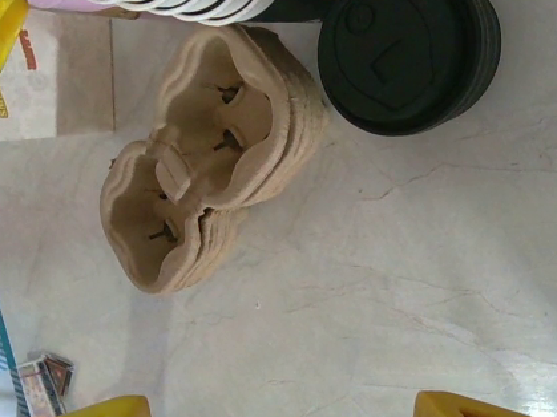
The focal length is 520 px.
Quick one: depth of the spot at (351, 185) (cm)?
Answer: Looks like 37.9cm.
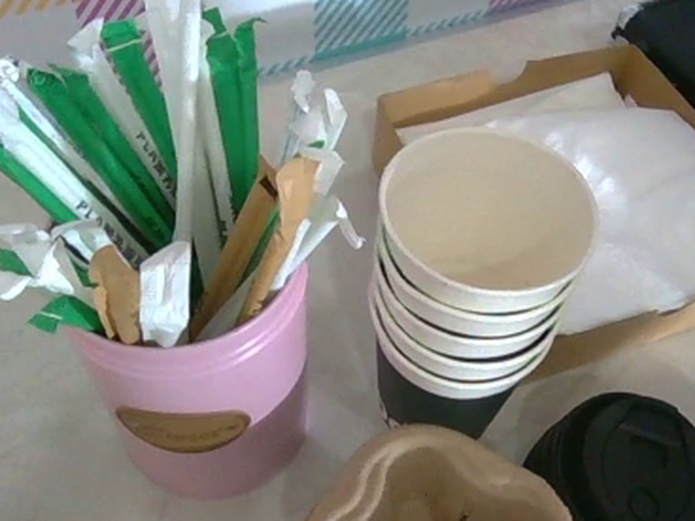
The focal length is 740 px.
Quick one: depth of the spot at (55, 287) (cm)?
Answer: Looks like 23.3cm.
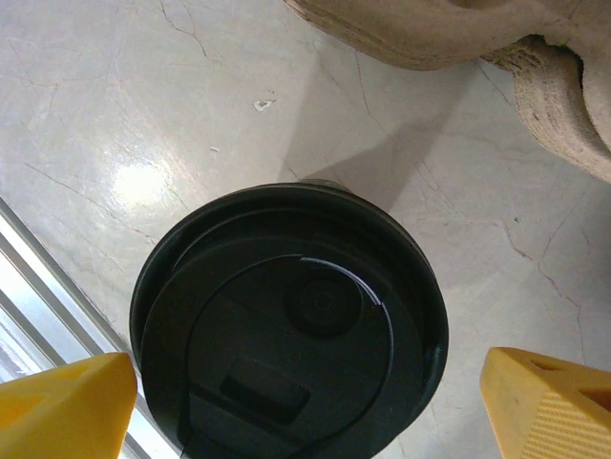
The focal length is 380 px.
Quick one: depth of the spot at (558, 423) (cm)?
Answer: Looks like 6.7cm.
